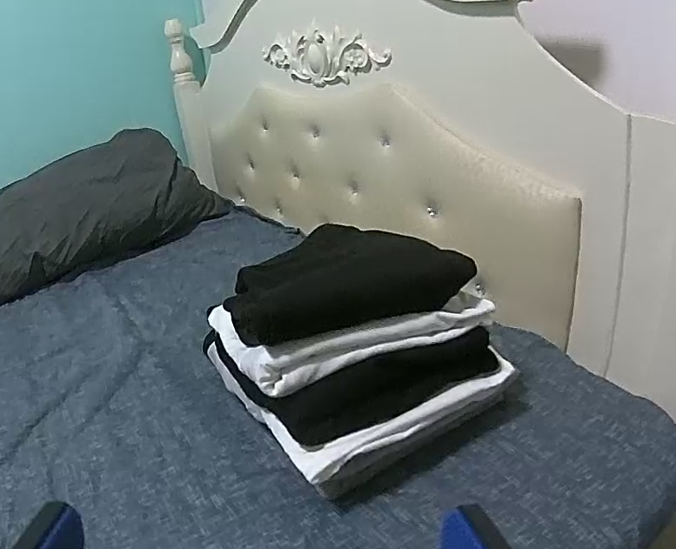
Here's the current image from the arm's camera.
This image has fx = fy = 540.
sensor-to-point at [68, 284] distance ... 114.3 cm
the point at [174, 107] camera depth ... 154.0 cm
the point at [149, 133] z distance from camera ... 128.8 cm
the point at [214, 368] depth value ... 79.1 cm
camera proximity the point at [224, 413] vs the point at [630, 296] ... the point at [630, 296]
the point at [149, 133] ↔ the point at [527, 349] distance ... 105.6 cm
